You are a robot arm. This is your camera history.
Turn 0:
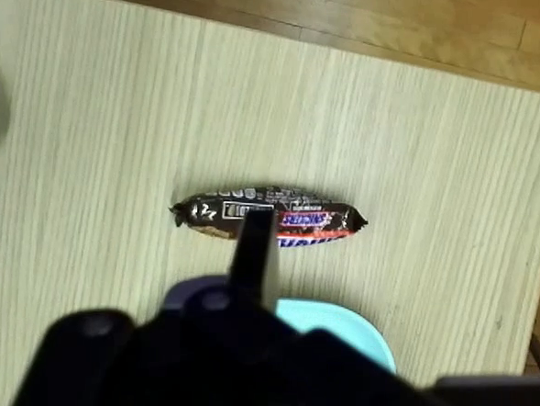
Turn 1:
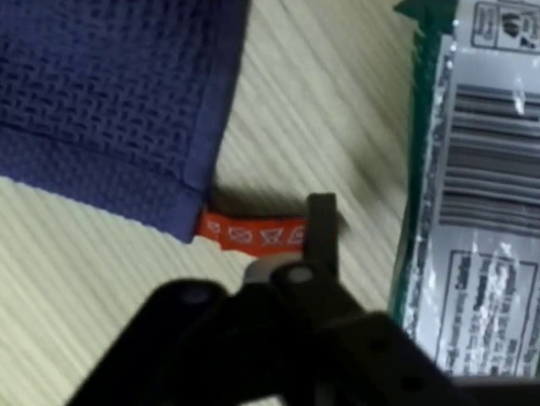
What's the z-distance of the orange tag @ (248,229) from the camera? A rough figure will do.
19 cm
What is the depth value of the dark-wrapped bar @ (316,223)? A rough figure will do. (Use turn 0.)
45 cm
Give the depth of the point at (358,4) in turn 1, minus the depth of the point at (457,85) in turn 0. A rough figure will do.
-30 cm
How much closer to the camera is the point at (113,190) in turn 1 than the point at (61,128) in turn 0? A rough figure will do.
25 cm
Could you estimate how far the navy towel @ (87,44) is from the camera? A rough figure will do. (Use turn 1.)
17 cm
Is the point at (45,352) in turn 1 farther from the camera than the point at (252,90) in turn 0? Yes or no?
No
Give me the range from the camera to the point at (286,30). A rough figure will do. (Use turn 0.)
123 cm
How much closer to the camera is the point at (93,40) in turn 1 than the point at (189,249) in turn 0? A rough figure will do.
30 cm
